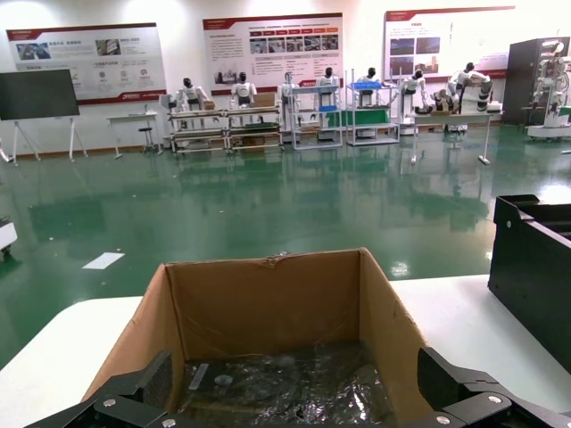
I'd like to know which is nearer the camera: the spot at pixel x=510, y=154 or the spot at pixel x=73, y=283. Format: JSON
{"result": "spot at pixel x=73, y=283"}
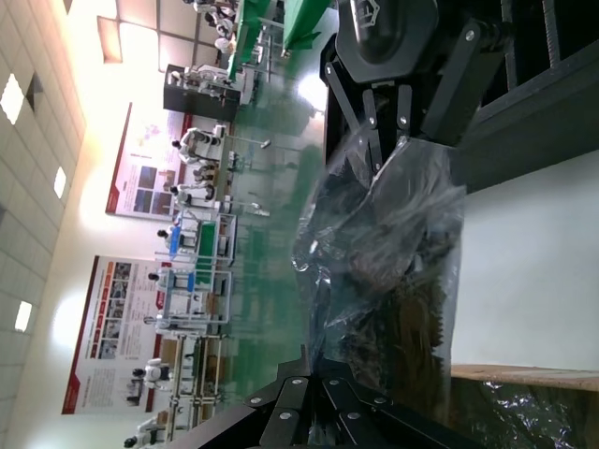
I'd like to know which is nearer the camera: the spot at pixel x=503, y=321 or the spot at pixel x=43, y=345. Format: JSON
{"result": "spot at pixel x=503, y=321"}
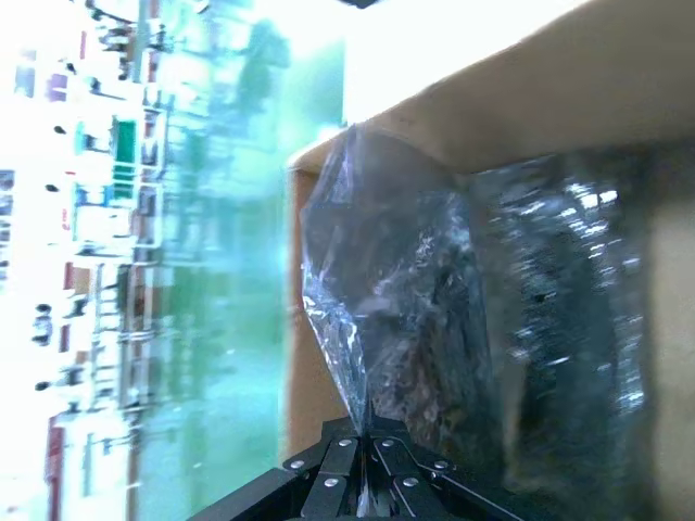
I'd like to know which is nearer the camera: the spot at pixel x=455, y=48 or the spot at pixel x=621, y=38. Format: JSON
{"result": "spot at pixel x=621, y=38"}
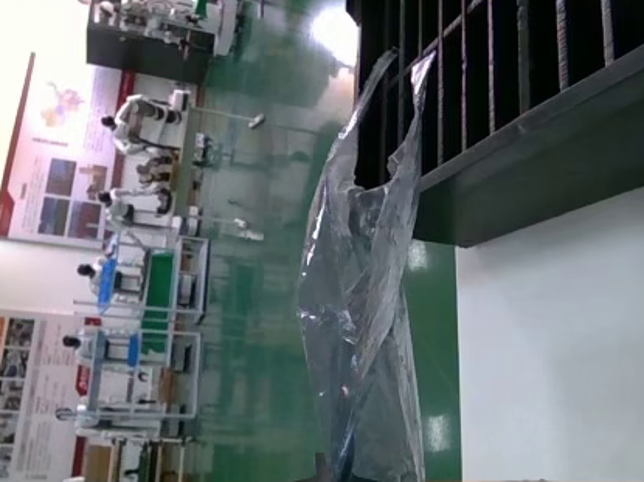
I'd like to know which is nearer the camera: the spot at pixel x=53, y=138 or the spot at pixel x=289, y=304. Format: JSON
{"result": "spot at pixel x=289, y=304"}
